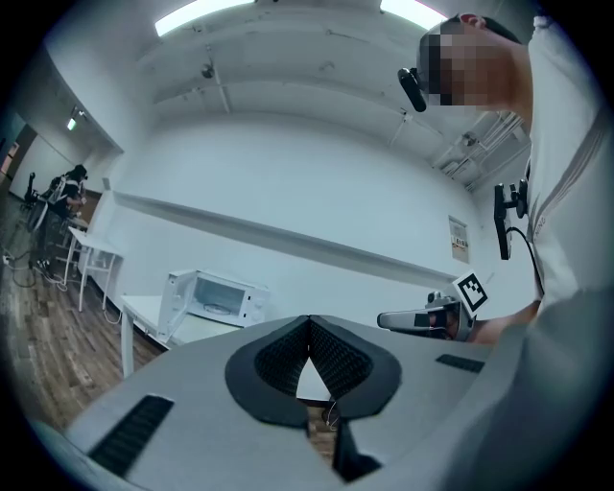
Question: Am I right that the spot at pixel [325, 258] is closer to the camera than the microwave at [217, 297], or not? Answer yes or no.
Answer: no

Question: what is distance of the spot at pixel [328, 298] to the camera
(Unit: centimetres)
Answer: Around 117.1 cm.

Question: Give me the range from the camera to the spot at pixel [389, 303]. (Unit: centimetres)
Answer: About 118.0 cm.

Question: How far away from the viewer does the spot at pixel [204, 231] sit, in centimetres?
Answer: I'd say 125.8 cm.

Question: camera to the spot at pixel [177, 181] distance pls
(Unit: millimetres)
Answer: 1227 mm from the camera.

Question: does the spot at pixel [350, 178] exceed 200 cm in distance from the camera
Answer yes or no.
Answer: no

